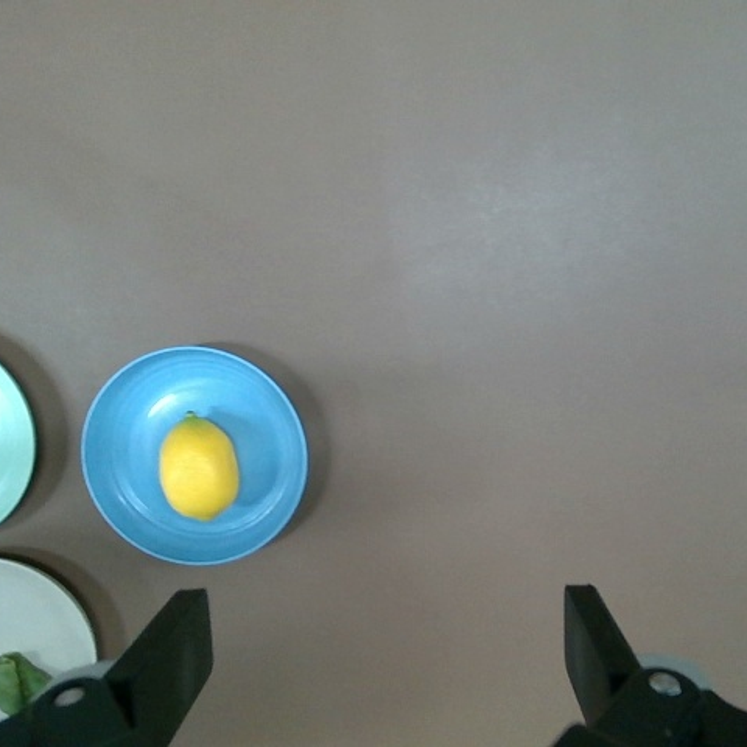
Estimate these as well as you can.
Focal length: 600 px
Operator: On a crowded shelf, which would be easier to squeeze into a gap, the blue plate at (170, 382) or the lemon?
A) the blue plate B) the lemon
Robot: B)
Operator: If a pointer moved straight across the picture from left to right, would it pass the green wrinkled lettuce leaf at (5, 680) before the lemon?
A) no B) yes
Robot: B)
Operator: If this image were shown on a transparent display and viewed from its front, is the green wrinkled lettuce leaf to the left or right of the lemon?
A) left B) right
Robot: A)
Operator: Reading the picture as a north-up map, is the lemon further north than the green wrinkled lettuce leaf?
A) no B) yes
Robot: B)
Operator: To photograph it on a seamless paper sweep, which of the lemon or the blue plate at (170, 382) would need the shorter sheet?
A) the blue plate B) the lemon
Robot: B)
